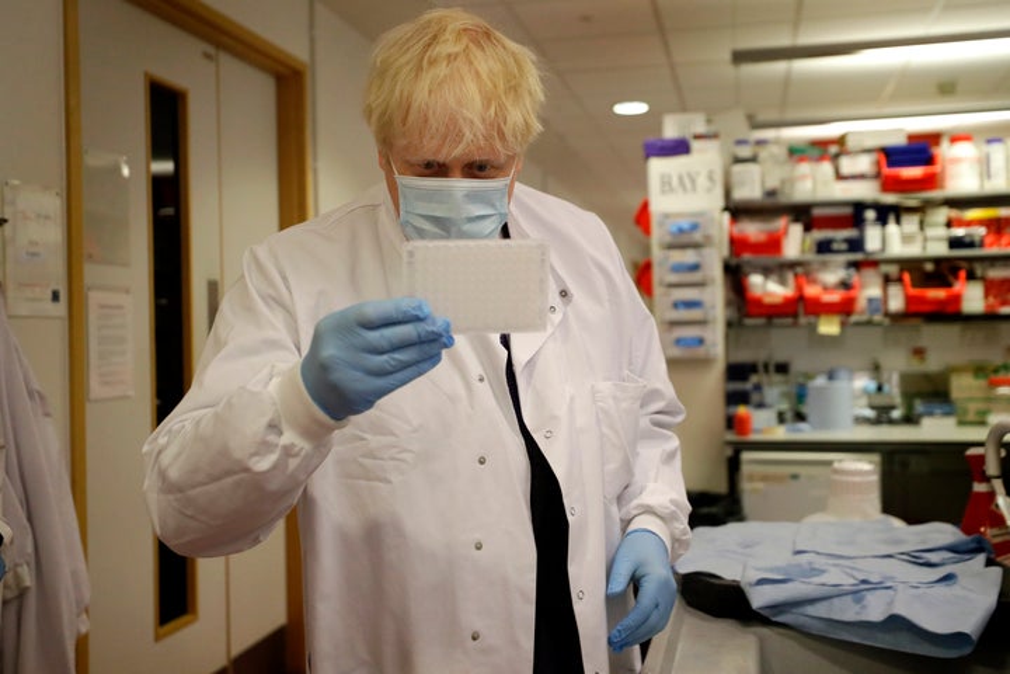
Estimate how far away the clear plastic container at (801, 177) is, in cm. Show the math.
Edges: (803, 155), (803, 199)
True span ≈ 21.1 cm
Span in pixels = 199 − 155 = 44 px
Focal length ≈ 970 px
Distance from the camera = focal length × true span / span in pixels = 970 × 21.1 / 44 = 465.2 cm
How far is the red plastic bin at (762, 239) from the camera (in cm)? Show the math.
Edges: (729, 236), (786, 236)
True span ≈ 26.6 cm
Span in pixels = 786 − 729 = 57 px
Distance from the camera = focal length × true span / span in pixels = 970 × 26.6 / 57 = 452.7 cm
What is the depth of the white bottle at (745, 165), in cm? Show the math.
Edges: (744, 138), (746, 201)
True span ≈ 29.0 cm
Span in pixels = √((746 − 744)² + (201 − 138)²) = 63 px
Distance from the camera = focal length × true span / span in pixels = 970 × 29.0 / 63 = 446.5 cm
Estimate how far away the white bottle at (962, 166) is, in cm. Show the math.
Edges: (960, 133), (963, 191)
True span ≈ 27.3 cm
Span in pixels = √((963 − 960)² + (191 − 133)²) = 58 px
Distance from the camera = focal length × true span / span in pixels = 970 × 27.3 / 58 = 456.6 cm
